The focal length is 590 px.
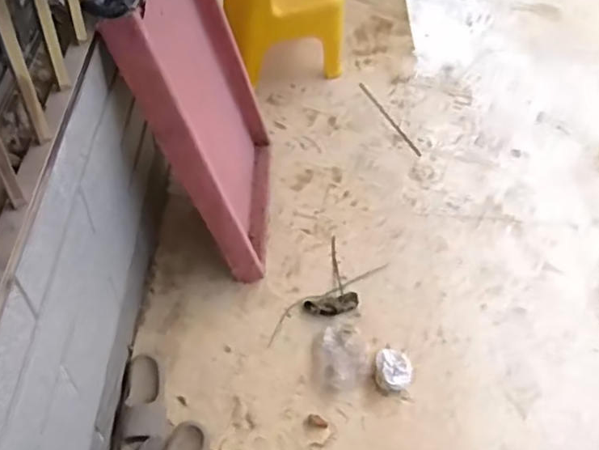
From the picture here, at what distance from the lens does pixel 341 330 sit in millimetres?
1631

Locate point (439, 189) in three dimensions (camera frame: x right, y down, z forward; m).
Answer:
(0.416, -0.116, 1.960)

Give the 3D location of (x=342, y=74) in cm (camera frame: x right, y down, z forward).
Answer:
(14.3, -54.5, 216.4)

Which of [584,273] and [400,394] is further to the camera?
[584,273]

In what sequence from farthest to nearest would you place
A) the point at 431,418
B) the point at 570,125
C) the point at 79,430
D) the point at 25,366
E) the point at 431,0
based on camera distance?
the point at 431,0
the point at 570,125
the point at 431,418
the point at 79,430
the point at 25,366

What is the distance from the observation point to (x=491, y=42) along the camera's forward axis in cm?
233.5

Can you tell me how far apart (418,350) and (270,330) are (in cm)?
38.0

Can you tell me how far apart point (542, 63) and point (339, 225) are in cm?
102.6

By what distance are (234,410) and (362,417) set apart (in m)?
0.313

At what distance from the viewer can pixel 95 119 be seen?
3.466 ft

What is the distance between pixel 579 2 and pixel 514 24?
0.284m

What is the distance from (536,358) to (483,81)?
3.374 feet

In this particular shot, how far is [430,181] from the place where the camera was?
1.979 metres

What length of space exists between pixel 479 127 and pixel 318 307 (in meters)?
0.891

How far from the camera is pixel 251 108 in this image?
72.55 inches

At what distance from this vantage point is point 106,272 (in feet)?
3.852

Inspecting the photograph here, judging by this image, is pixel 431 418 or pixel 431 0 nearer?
pixel 431 418

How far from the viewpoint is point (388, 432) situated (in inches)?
60.76

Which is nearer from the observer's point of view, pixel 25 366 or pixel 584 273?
pixel 25 366

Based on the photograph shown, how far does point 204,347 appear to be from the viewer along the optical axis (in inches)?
61.51

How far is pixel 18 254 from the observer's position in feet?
2.453

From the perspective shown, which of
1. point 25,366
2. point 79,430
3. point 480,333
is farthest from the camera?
point 480,333

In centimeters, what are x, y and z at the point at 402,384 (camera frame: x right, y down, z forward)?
(23.5, 38.5, 156.9)
